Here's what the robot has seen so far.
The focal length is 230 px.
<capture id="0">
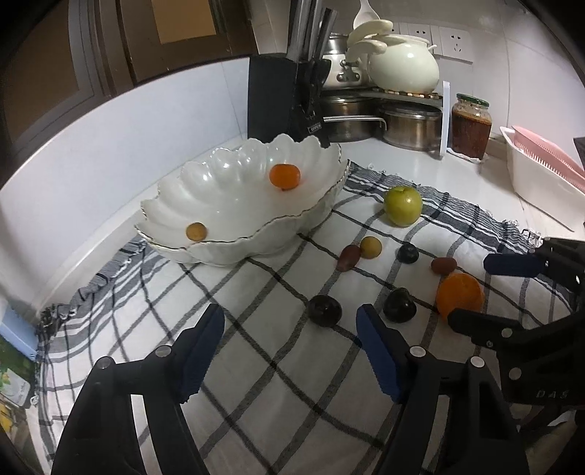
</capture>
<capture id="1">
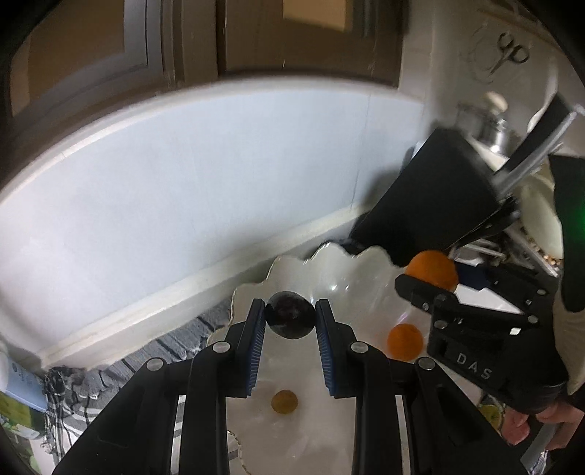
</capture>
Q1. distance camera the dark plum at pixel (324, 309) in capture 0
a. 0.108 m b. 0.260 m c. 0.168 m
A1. c

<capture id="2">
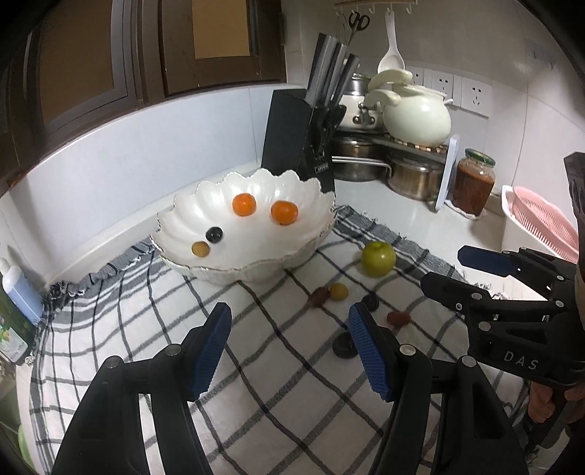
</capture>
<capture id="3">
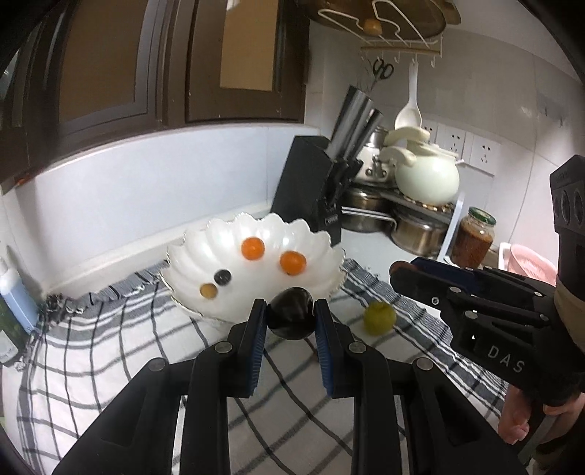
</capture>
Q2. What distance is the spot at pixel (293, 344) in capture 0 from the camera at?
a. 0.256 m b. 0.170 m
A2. b

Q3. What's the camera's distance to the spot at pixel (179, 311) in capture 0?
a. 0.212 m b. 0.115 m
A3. a

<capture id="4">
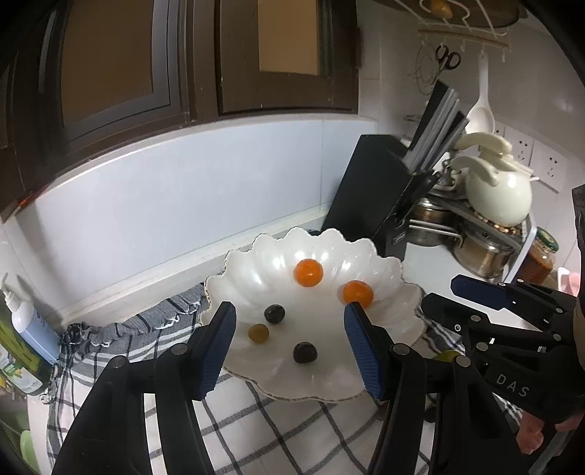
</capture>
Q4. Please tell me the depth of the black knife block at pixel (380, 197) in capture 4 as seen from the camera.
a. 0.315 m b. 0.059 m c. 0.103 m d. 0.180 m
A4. a

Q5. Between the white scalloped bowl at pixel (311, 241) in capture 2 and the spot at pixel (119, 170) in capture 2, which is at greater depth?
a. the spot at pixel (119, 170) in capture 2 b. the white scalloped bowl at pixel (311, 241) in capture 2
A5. a

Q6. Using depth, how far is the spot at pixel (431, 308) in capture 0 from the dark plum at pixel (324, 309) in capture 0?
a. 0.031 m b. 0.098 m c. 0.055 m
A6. b

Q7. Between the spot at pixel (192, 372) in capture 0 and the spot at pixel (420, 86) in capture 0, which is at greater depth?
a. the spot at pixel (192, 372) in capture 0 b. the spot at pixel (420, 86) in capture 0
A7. b

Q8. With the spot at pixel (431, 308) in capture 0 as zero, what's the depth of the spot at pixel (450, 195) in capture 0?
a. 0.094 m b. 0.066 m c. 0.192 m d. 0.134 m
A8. a

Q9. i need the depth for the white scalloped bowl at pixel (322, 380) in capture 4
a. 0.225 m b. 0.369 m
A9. a

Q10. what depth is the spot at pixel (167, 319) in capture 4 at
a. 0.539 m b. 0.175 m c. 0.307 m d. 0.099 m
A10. c

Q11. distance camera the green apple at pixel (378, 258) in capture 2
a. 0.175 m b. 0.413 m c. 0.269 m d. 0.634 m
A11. c

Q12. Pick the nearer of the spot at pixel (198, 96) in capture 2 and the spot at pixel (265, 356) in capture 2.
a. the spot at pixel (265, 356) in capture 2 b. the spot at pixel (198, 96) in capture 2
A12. a

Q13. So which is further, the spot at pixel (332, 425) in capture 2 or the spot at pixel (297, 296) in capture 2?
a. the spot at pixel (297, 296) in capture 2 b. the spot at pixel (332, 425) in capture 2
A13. a

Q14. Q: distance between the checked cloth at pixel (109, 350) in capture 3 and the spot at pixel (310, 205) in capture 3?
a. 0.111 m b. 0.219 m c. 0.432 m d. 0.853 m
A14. c

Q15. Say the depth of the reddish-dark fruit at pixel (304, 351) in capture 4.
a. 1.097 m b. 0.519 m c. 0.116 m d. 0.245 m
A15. d

